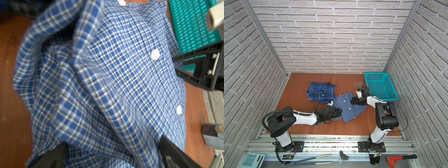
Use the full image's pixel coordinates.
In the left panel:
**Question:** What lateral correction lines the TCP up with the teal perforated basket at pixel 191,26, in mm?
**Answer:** About 237 millimeters right, I think.

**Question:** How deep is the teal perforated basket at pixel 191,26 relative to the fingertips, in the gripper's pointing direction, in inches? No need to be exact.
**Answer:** 10 inches from the fingertips.

